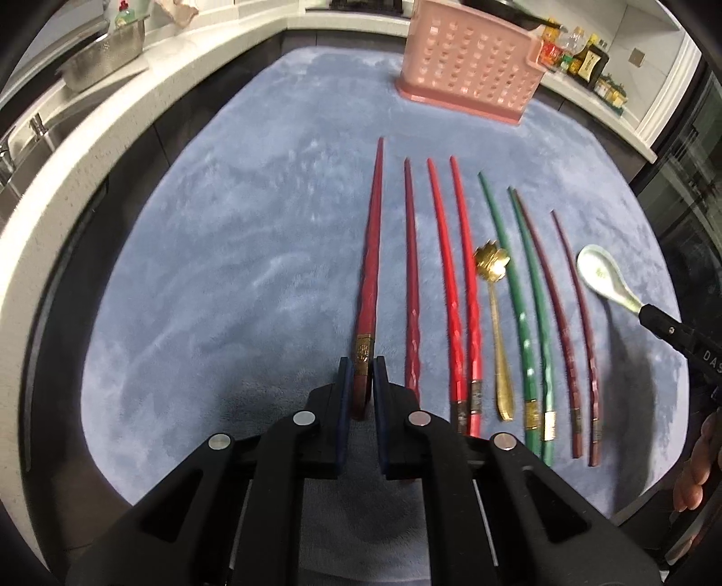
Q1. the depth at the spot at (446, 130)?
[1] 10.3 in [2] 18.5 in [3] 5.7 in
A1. [1]

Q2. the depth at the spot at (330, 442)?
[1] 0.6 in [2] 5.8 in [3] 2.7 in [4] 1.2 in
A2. [3]

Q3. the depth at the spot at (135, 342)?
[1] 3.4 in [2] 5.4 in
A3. [2]

